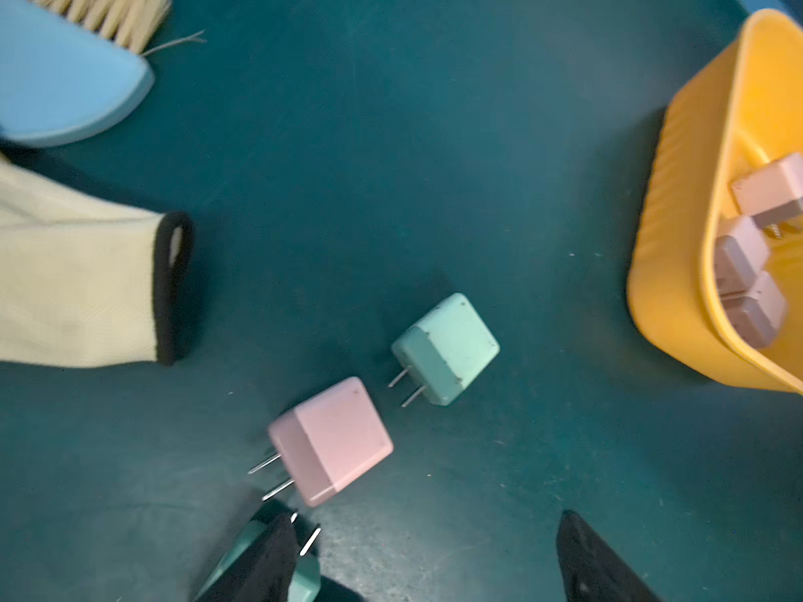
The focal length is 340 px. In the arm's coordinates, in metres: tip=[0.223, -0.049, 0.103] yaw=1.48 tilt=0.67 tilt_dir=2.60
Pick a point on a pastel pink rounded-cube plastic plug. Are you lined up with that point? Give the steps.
Pastel pink rounded-cube plastic plug: pixel (339, 437)
Where the gripper would land if lowered vertically: (380, 449)
Gap right in the image ≈ -0.019 m
Gap up in the image ≈ 0.006 m
Image right, in the arm's axes = (cos(yaw), sin(yaw)) = (cos(1.48), sin(1.48)) = (0.091, 0.996)
Image up, in the arm's axes = (-sin(yaw), cos(yaw)) = (-0.996, 0.091)
Move = gap right × image right + gap up × image up = -0.019 × (0.091, 0.996) + 0.006 × (-0.996, 0.091) = (-0.008, -0.018) m
Goal = tip + move = (0.223, -0.049) + (-0.008, -0.018) = (0.215, -0.067) m
Distance to move = √((-0.008)² + (-0.018)²) = 0.01970 m
Lined up (within 0.02 m)? 0.01970 < 0.02, so yes
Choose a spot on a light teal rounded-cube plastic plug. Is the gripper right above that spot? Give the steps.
Light teal rounded-cube plastic plug: pixel (446, 346)
Where the gripper would land if lowered vertically: (380, 449)
Gap right in the image ≈ 0.034 m
Gap up in the image ≈ 0.045 m
Image right, in the arm's axes = (cos(yaw), sin(yaw)) = (cos(1.48), sin(1.48)) = (0.091, 0.996)
Image up, in the arm's axes = (-sin(yaw), cos(yaw)) = (-0.996, 0.091)
Move = gap right × image right + gap up × image up = 0.034 × (0.091, 0.996) + 0.045 × (-0.996, 0.091) = (-0.042, 0.038) m
Goal = tip + move = (0.223, -0.049) + (-0.042, 0.038) = (0.181, -0.011) m
Distance to move = √((-0.042)² + 0.038²) = 0.057 m
Lined up (within 0.02 m)? 0.057 ≥ 0.02, so no
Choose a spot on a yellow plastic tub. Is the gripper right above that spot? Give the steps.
Yellow plastic tub: pixel (670, 302)
Where the gripper would land if lowered vertically: (380, 449)
Gap right in the image ≈ 0.170 m
Gap up in the image ≈ 0.071 m
Image right, in the arm's axes = (cos(yaw), sin(yaw)) = (cos(1.48), sin(1.48)) = (0.091, 0.996)
Image up, in the arm's axes = (-sin(yaw), cos(yaw)) = (-0.996, 0.091)
Move = gap right × image right + gap up × image up = 0.170 × (0.091, 0.996) + 0.071 × (-0.996, 0.091) = (-0.055, 0.176) m
Goal = tip + move = (0.223, -0.049) + (-0.055, 0.176) = (0.168, 0.127) m
Distance to move = √((-0.055)² + 0.176²) = 0.184 m
Lined up (within 0.02 m)? 0.184 ≥ 0.02, so no
